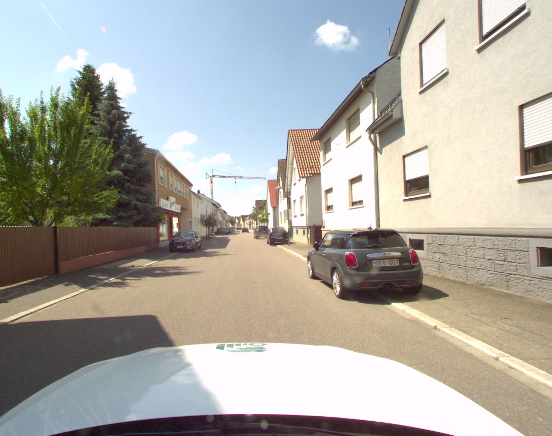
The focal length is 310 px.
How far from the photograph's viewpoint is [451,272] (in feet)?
27.3

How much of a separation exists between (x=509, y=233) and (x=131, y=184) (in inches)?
708

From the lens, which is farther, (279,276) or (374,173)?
(374,173)

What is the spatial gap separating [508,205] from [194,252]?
1652 centimetres

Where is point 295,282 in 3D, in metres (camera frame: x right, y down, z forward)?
(0.43, 1.69, 8.32)

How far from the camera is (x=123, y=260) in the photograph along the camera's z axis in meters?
14.7

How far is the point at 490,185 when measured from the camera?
7.13 m

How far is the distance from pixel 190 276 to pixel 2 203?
716 centimetres

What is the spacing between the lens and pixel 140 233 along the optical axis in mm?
19300

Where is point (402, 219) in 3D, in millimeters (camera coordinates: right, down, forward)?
(3925, 43, 10617)

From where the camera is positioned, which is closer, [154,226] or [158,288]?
[158,288]

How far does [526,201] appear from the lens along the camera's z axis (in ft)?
20.8

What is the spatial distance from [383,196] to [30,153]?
11973mm

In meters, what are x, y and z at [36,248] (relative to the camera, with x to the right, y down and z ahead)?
(-7.55, 0.94, 8.88)

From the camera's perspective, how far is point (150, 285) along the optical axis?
8.15 m

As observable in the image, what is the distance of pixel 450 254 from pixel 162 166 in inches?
912

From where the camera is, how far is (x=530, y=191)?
6.25 meters

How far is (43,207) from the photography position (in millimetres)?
10342

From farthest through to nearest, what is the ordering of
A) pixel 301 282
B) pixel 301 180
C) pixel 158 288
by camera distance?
1. pixel 301 180
2. pixel 301 282
3. pixel 158 288

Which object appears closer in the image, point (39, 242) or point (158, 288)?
point (158, 288)

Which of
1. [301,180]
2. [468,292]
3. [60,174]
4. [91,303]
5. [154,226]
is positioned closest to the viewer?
[91,303]

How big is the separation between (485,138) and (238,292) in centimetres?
624

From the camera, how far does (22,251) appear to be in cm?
829
